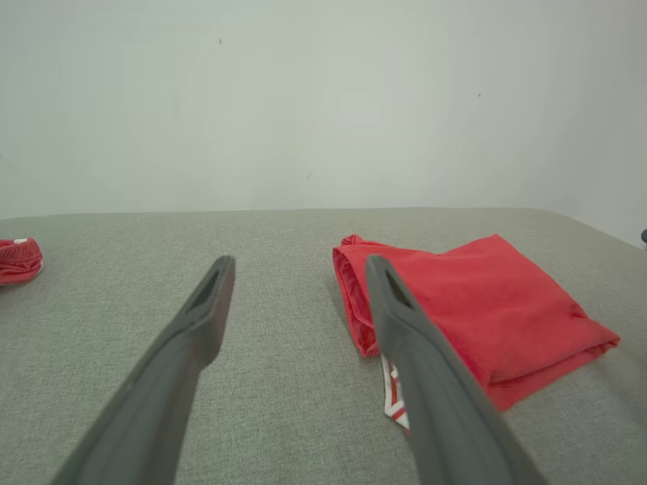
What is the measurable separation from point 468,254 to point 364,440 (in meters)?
0.201

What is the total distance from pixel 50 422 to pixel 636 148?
1.265 meters

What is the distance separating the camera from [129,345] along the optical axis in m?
0.226

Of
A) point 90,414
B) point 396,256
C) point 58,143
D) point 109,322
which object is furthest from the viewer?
point 58,143

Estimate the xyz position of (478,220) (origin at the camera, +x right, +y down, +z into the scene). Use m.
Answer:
(0.238, -0.034, 0.532)

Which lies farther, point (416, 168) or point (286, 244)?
point (416, 168)

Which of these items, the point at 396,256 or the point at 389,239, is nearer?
the point at 396,256

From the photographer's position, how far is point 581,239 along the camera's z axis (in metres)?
0.517

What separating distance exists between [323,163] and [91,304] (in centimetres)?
53.1

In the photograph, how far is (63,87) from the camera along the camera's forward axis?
51.3 cm

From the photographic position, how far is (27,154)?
21.33 inches

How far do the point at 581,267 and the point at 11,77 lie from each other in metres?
0.887

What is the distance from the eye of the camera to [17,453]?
15.9 cm

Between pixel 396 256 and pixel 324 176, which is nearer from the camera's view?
pixel 396 256

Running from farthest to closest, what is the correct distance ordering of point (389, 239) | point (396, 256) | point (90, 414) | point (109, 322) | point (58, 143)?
point (58, 143) > point (389, 239) > point (396, 256) > point (109, 322) > point (90, 414)

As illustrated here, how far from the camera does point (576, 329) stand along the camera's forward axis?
0.888 feet

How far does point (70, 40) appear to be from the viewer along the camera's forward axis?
19.13 inches

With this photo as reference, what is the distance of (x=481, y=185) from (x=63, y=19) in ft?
2.960

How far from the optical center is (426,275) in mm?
284

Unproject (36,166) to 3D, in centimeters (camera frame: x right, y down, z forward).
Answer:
(-52.9, -14.1, 55.4)

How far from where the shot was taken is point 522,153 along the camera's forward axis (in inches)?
32.22

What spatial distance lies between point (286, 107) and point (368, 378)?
54.1 centimetres

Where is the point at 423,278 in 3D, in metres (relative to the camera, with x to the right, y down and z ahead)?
(0.081, 0.029, 0.278)
